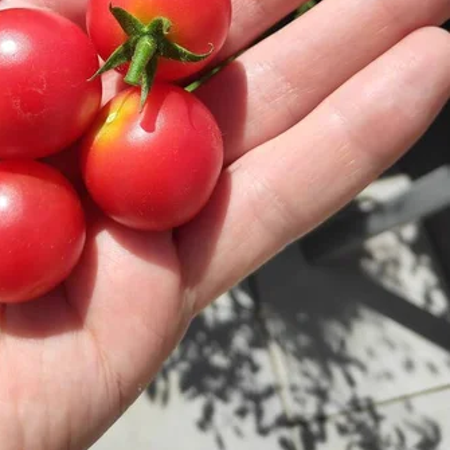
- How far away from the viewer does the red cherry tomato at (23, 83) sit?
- 220 mm
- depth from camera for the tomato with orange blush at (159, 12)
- 223 mm
